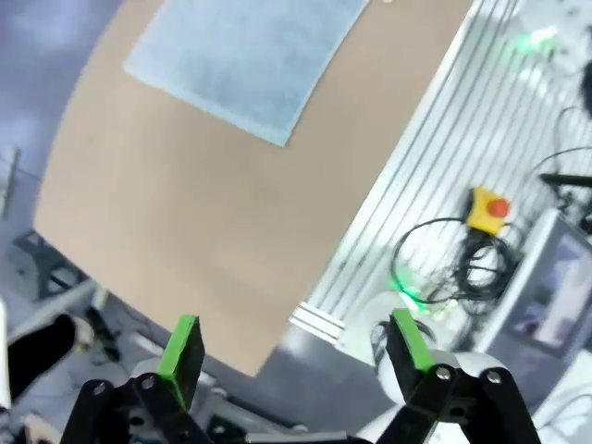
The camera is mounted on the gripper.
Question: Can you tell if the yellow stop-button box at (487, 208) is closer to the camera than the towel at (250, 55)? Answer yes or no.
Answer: No

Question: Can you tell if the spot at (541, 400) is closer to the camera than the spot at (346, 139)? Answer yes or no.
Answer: No

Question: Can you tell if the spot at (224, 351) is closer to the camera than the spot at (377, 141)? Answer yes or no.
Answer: No

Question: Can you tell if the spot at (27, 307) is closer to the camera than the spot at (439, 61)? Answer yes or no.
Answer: No

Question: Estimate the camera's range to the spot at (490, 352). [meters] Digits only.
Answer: 0.644

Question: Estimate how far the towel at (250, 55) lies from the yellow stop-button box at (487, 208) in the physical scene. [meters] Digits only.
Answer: 0.524

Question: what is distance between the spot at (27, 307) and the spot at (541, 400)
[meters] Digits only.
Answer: 2.585

